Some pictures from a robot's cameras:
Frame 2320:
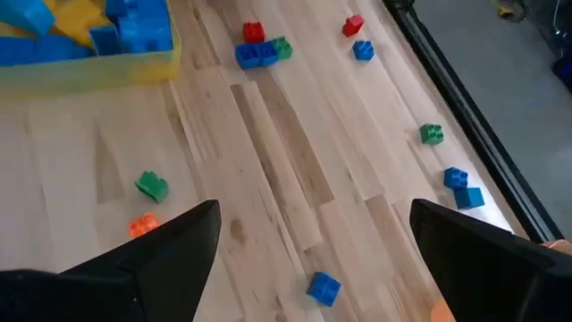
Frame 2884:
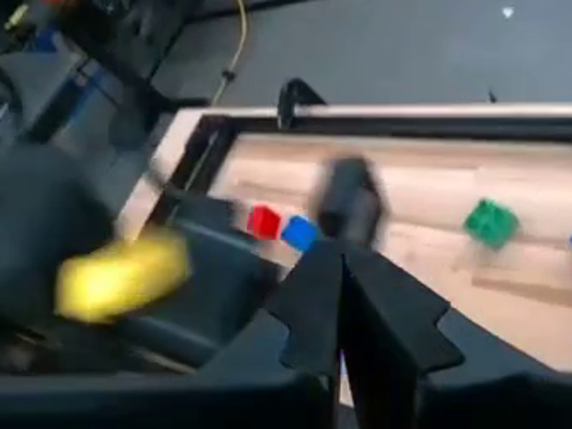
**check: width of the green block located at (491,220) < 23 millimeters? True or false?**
false

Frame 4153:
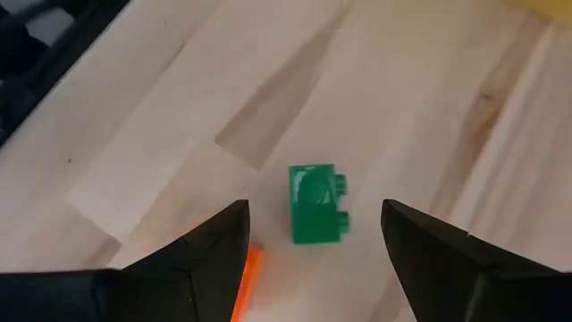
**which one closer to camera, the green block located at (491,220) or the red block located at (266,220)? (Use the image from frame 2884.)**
the green block

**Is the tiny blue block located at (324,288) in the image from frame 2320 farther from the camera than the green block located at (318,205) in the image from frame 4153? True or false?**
true

